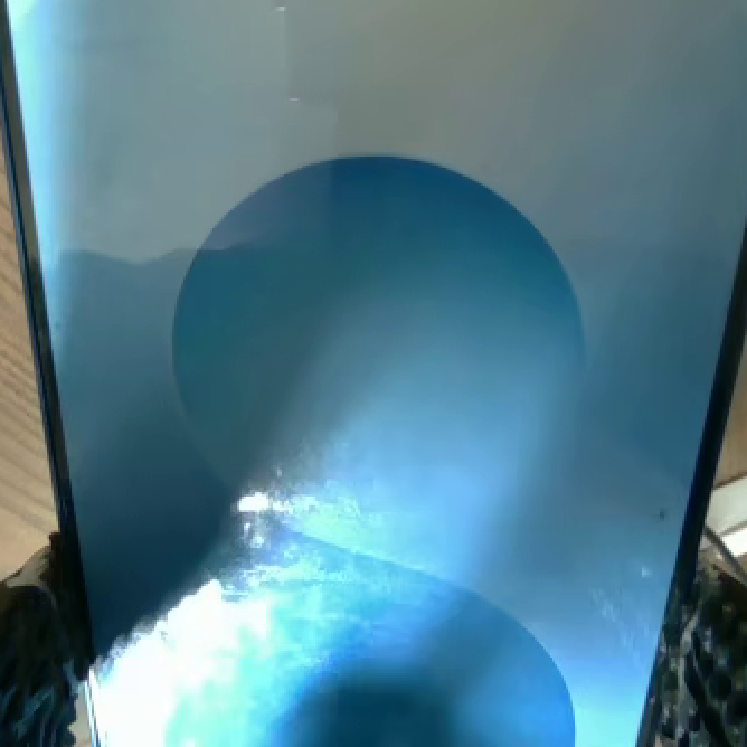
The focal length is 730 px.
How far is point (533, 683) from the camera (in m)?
0.09
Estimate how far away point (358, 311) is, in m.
0.08
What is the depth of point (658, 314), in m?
0.08
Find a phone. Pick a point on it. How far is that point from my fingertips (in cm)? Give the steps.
Where the fingertips would meet: pixel (372, 602), depth ≈ 9.5 cm
Phone: pixel (396, 157), depth ≈ 7.1 cm
Ahead = object depth − fingertip depth = 7.1 − 9.5 = -2.4 cm
Right of the fingertips ≈ 0.3 cm
Down from the fingertips ≈ -5.2 cm
Straight-line distance = √(ahead² + right² + down²) = √((-2.4)² + 0.3² + (-5.2)²) = 5.7 cm
